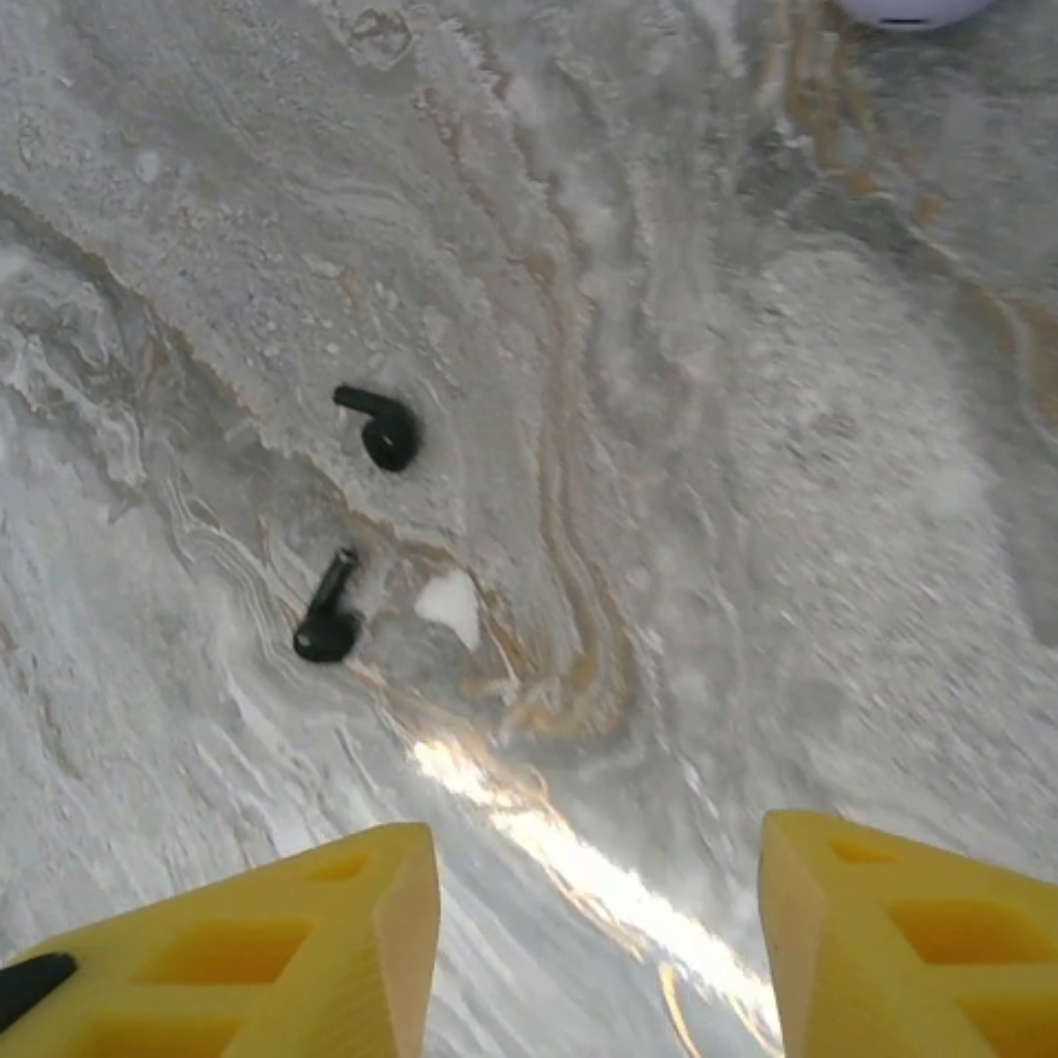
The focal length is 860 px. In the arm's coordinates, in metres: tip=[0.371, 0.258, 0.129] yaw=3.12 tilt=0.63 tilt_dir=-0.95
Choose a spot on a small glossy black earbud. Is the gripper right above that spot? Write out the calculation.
Small glossy black earbud: pixel (391, 435)
Where the gripper would land: (790, 704)
Gap right in the picture ≈ -0.100 m
Gap up in the picture ≈ 0.068 m
Picture right, in the arm's axes = (cos(yaw), sin(yaw)) = (cos(3.12), sin(3.12)) = (-1.000, 0.022)
Picture up, in the arm's axes = (-sin(yaw), cos(yaw)) = (-0.022, -1.000)
Move = gap right · picture right + gap up · picture up = -0.100 · (-1.000, 0.022) + 0.068 · (-0.022, -1.000) = (0.099, -0.070) m
New position = tip + move = (0.371, 0.258) + (0.099, -0.070) = (0.470, 0.188) m
Length of the move = √(0.099² + (-0.070)²) = 0.121 m
Lined up (within 0.02 m)? 0.121 ≥ 0.02, so no
